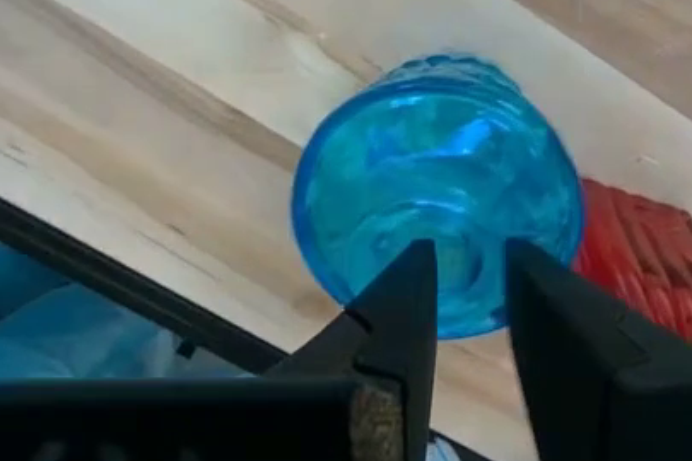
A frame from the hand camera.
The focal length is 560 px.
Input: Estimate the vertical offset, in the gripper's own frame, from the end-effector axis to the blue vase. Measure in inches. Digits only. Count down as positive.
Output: -0.6
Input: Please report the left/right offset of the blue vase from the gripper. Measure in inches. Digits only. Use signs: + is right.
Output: -0.3
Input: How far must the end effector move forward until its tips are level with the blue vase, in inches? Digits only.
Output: 0.6
